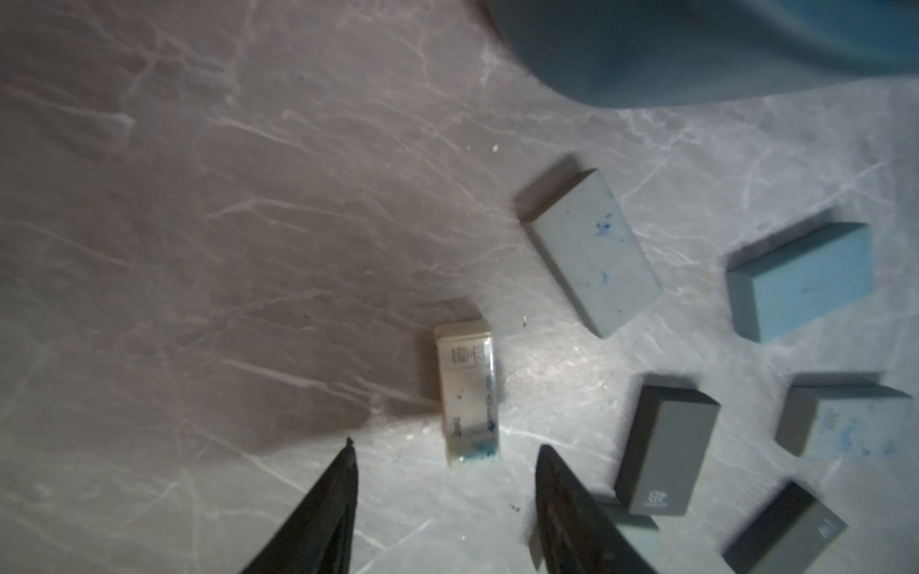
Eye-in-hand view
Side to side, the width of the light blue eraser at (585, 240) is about 26 mm.
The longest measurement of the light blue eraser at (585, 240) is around 44 mm.
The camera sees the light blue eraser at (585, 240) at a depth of 96 mm.
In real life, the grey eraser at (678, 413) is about 46 mm long.
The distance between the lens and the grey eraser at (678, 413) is 113 mm.
